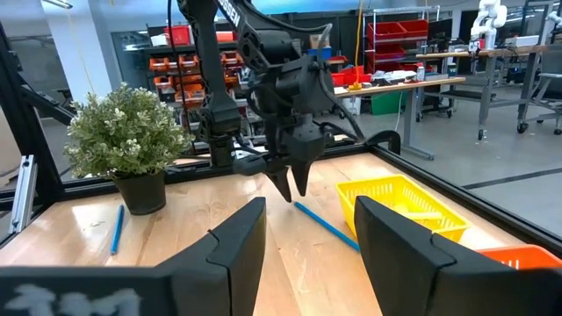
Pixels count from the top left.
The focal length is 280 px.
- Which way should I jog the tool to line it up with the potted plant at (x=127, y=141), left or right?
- Confirmed: left.
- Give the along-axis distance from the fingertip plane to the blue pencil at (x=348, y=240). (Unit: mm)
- Approximately 228 mm.
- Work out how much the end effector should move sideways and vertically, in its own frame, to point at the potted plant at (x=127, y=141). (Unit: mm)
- It's 247 mm left and 70 mm down.
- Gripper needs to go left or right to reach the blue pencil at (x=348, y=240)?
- That's right.
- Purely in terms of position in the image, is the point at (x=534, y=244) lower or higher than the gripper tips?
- In the image, the point at (x=534, y=244) appears lower than the gripper tips.
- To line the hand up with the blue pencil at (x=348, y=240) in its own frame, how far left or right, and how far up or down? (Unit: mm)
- Shift 79 mm right and 186 mm down.
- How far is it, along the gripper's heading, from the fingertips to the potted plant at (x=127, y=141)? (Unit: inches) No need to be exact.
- 12 in ahead.
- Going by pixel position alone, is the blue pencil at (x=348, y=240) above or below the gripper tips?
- The blue pencil at (x=348, y=240) appears below the gripper tips in the camera image.
